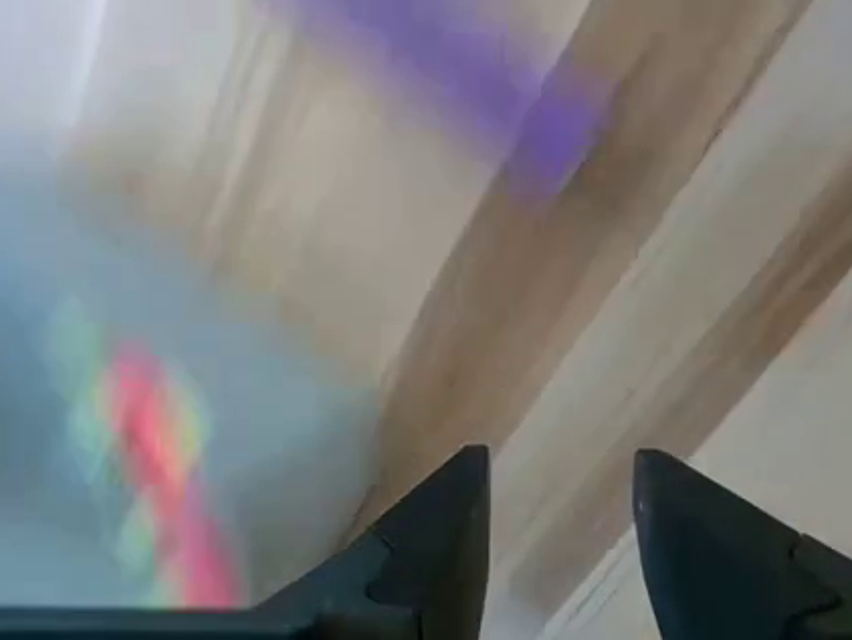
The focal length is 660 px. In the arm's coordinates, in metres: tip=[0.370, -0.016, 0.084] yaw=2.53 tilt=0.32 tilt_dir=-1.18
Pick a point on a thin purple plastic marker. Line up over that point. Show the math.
Thin purple plastic marker: at (534, 114)
Where the gripper would land: (624, 390)
Error right in the image: about -0.024 m
Error up in the image: about 0.072 m
Image right, in the arm's axes = (cos(yaw), sin(yaw)) = (cos(2.53), sin(2.53)) = (-0.819, 0.574)
Image up, in the arm's axes = (-sin(yaw), cos(yaw)) = (-0.574, -0.819)
Move = error right * image right + error up * image up = -0.024 * (-0.819, 0.574) + 0.072 * (-0.574, -0.819) = (-0.022, -0.073) m
Target = tip + move = (0.370, -0.016) + (-0.022, -0.073) = (0.348, -0.089) m
Distance to move = sqrt((-0.022)^2 + (-0.073)^2) = 0.076 m
Lined up to begin with (within 0.02 m)? 0.076 >= 0.02, so no
